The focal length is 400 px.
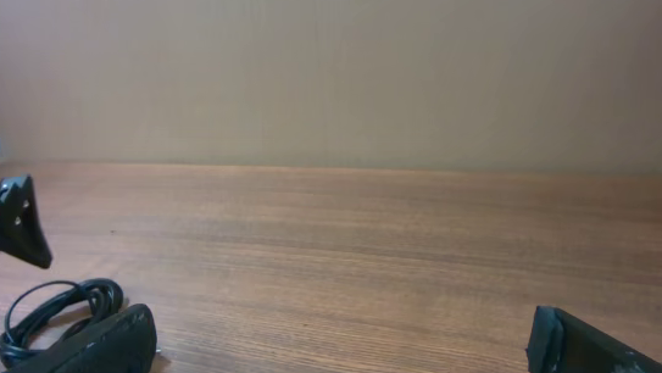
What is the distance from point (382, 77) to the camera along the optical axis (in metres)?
0.586

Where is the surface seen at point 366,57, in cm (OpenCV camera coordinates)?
(5.3, -19.0, 57.9)

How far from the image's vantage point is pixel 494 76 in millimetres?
540

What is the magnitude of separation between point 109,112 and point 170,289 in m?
0.484

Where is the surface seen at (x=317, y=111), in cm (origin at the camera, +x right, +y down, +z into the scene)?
(-2.0, -12.1, 63.9)

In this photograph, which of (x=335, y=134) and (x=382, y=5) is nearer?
(x=382, y=5)

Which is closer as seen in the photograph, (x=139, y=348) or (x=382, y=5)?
(x=139, y=348)

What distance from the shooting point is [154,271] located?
0.449 metres

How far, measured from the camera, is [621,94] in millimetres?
506

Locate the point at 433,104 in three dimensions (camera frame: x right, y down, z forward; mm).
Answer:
(154, -123, 582)

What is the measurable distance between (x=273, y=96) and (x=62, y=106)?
441 millimetres

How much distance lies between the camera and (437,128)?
59.8 centimetres

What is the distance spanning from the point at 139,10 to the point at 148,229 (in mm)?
363

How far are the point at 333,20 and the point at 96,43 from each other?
0.425 metres

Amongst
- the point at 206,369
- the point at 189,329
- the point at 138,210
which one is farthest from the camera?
the point at 138,210

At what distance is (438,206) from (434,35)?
23.7cm

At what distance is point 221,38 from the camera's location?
2.059ft

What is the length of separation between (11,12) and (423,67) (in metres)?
0.721

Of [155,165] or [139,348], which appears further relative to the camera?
[155,165]

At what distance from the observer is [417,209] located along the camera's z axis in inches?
20.07

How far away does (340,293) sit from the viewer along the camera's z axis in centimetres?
38.3

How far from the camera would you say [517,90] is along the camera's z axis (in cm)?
54.1

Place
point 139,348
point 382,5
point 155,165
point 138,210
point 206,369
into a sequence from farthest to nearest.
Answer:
1. point 155,165
2. point 138,210
3. point 382,5
4. point 206,369
5. point 139,348
